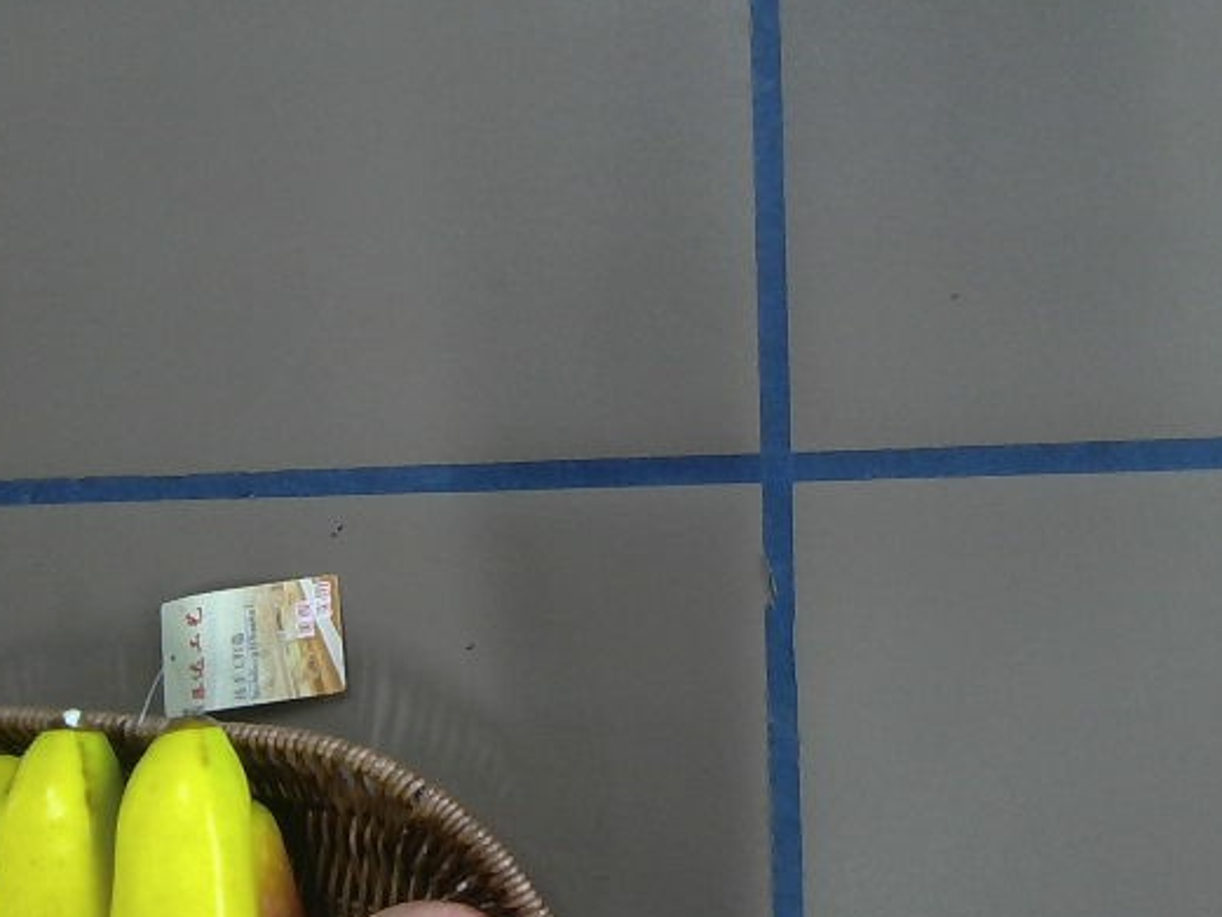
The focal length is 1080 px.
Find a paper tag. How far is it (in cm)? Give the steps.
Position in the image: (254, 646)
Edges: (242, 586), (259, 702)
Apparent span = √((259 - 242)² + (702 - 586)²) = 117 px
Actual span ≈ 4.2 cm
Distance from the camera = focal length × actual span / apparent span = 1080 × 4.2 / 117 = 38.8 cm
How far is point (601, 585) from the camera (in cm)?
37.4
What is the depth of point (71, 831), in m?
0.319
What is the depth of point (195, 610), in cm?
39.4
